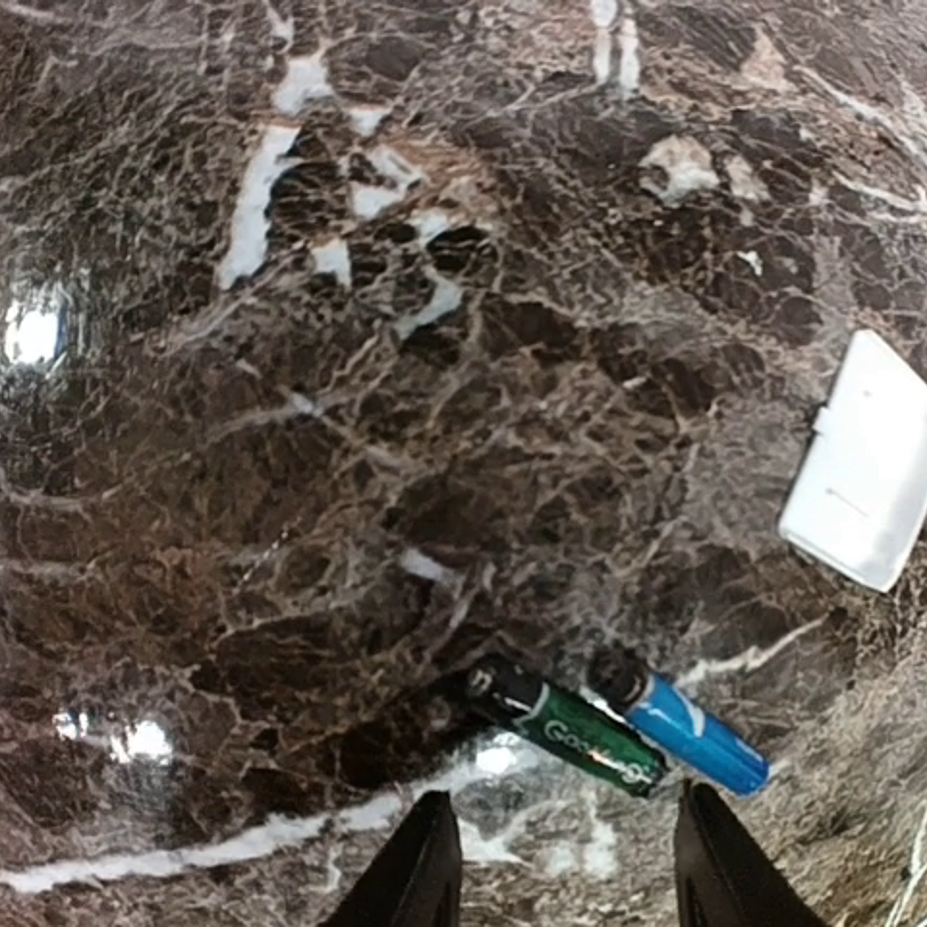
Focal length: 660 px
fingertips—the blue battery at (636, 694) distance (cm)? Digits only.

2.5

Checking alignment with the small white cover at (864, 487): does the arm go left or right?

right

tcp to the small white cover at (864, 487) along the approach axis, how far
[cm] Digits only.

5.8

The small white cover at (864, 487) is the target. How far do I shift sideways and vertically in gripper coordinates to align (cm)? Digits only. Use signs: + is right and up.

6.5, 2.8

